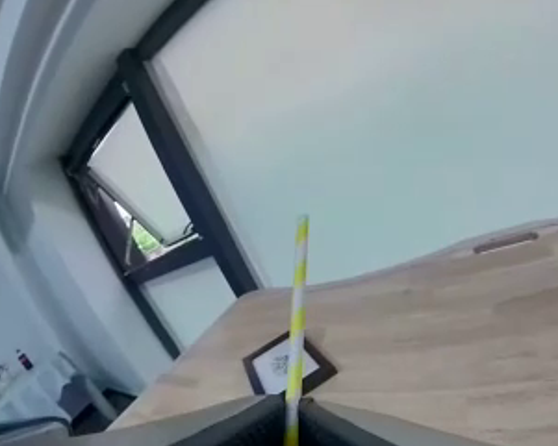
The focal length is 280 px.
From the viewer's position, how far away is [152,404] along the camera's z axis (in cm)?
43.8

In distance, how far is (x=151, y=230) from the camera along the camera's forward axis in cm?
165.7

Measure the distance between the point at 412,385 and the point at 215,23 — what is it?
115.5cm

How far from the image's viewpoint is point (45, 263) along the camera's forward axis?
1535mm

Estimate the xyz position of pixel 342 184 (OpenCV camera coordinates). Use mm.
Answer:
(204, -129, 897)

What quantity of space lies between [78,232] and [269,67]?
1402mm

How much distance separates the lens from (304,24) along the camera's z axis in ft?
2.55

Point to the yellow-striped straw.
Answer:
[297,337]

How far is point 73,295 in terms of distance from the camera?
1.46m

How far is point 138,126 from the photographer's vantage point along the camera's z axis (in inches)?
47.63

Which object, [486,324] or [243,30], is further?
[243,30]

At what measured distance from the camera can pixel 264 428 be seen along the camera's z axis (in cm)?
8.0

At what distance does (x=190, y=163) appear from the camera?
109.9cm

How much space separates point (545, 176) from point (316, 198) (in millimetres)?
717

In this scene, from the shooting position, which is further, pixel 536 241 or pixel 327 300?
pixel 327 300

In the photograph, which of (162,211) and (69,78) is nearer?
(69,78)

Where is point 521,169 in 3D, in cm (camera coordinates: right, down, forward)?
(67.7, -17.0, 63.3)

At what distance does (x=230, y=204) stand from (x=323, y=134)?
47.2cm
